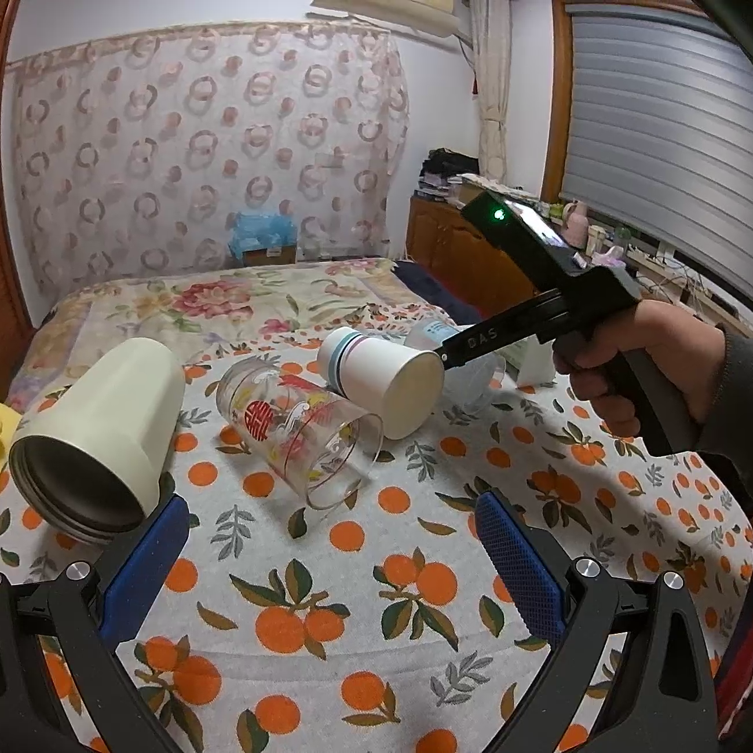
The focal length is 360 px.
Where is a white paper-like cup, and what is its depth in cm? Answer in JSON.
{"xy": [393, 380], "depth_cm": 23.1}
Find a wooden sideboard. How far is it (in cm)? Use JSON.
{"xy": [444, 244], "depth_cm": 189.8}
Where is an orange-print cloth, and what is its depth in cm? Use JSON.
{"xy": [364, 626], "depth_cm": 15.5}
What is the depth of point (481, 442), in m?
0.268
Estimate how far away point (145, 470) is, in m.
0.162
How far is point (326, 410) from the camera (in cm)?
19.5
